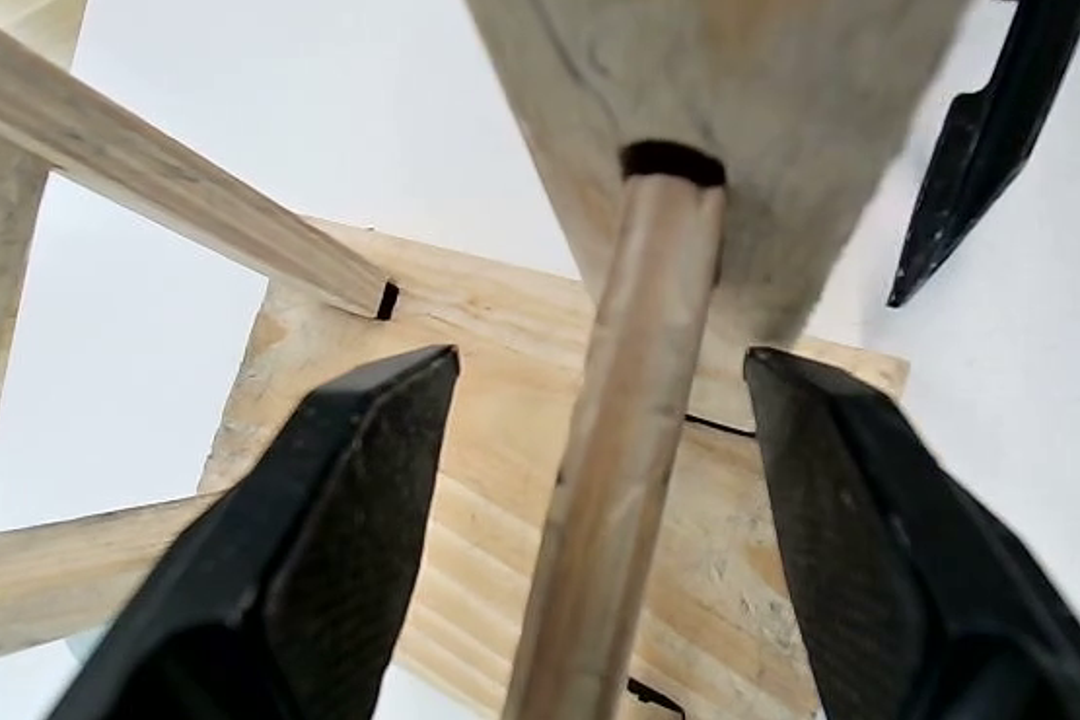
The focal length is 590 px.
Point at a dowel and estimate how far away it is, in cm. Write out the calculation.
Location: (619, 378)
Edges: (569, 430), (676, 453)
Apparent size = sqrt((676 - 569)^2 + (453 - 430)^2) = 109 px
Physical size: about 1.2 cm
Distance = focal length * physical size / apparent size = 590 * 1.2 / 109 = 6.5 cm
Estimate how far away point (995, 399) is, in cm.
16.6
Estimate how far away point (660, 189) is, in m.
0.066
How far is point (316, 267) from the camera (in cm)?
18.5
